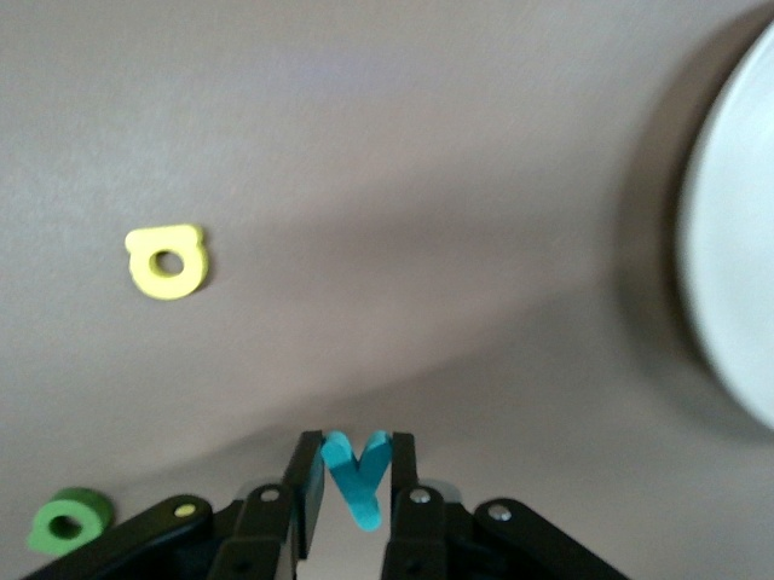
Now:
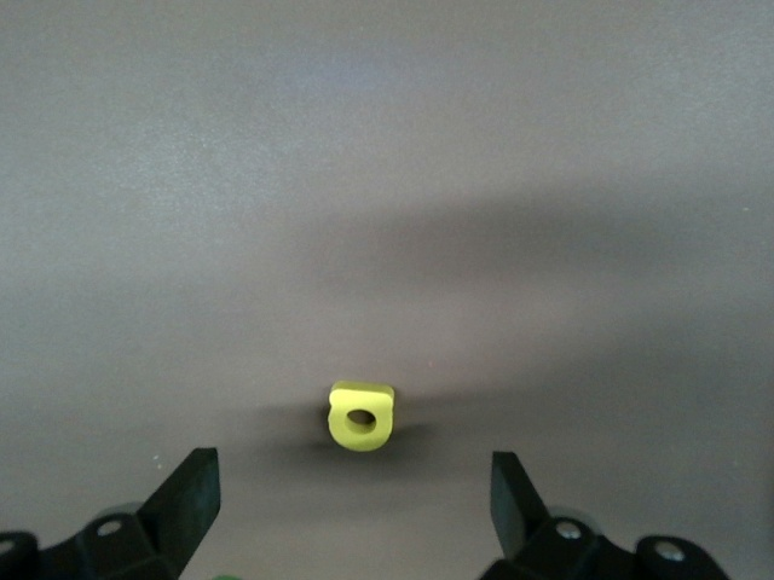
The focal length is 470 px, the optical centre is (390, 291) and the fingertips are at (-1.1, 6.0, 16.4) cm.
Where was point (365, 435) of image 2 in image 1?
[170, 280]
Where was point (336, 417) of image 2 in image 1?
[137, 263]
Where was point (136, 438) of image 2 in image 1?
out of view
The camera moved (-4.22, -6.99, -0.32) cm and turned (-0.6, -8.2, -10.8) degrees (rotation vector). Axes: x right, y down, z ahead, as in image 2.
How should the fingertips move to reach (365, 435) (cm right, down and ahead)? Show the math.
In image 1: (170, 280)
Lens distortion: small
Without the rotation = (170, 280) rotated by (0.6, 8.2, 10.8) degrees = (253, 243)
Parallax in y = 243 - 435 = -192 px
Pixels from centre = 243 - 291 = -48 px
Depth = (focal length * move down - pixels from centre * move ahead) / parallax = (470 * (-6.99) - (-48) * (-0.32)) / (-192) = (-3285.3 - 15.36) / (-192) = -3300.66 / (-192) = 17.2 cm
Right of the camera = (x - centre x) * depth / focal length = (365 - 390) * 17.2 / 470 = -0.9 cm
Down from the camera = (y - centre y) * depth / focal length = (435 - 291) * 17.2 / 470 = 5.3 cm
From the fingertips = (right, down, depth) - fingertips = (-0.9, 5.3, 17.2) - (-1.1, 6.0, 16.4) = (0.2, -0.7, 0.8) cm
Between the fingers? maybe
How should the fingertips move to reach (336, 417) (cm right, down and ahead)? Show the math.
In image 1: (137, 263)
Lens distortion: small
Without the rotation = (137, 263) rotated by (0.6, 8.2, 10.8) degrees = (227, 222)
Parallax in y = 222 - 417 = -195 px
Pixels from centre = 222 - 291 = -69 px
Depth = (focal length * move down - pixels from centre * move ahead) / parallax = (470 * (-6.99) - (-69) * (-0.32)) / (-195) = (-3285.3 - 22.08) / (-195) = -3307.38 / (-195) = 17.0 cm
Right of the camera = (x - centre x) * depth / focal length = (336 - 390) * 17.0 / 470 = -2.0 cm
Down from the camera = (y - centre y) * depth / focal length = (417 - 291) * 17.0 / 470 = 4.6 cm
From the fingertips = (right, down, depth) - fingertips = (-2.0, 4.6, 17.0) - (-1.1, 6.0, 16.4) = (-0.9, -1.4, 0.6) cm
Between the fingers? maybe
